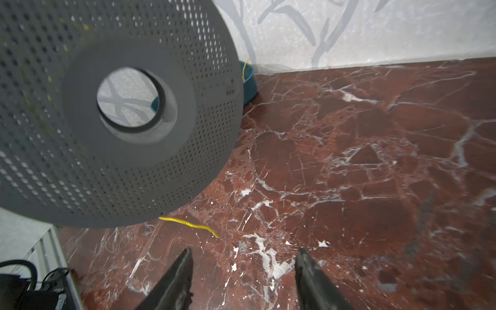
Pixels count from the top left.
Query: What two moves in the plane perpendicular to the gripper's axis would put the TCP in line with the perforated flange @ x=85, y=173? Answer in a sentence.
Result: The alignment correction needed for the perforated flange @ x=85, y=173 in the tool frame is 10.7 cm to the left and 2.3 cm up.
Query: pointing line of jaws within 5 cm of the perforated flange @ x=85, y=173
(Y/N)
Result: N
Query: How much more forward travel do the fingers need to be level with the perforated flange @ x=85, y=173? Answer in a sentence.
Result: Along the tool axis, the perforated flange @ x=85, y=173 sits beyond the tool tip by 4.3 cm.
